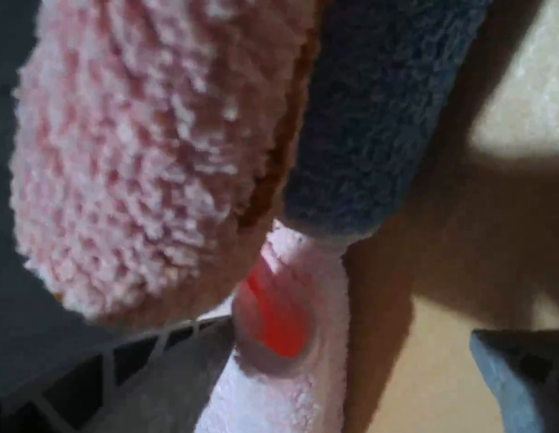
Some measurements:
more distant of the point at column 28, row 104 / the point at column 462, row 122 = point at column 462, row 122
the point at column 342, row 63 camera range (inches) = 2.8
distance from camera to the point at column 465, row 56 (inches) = 3.2
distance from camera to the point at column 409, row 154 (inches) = 3.4
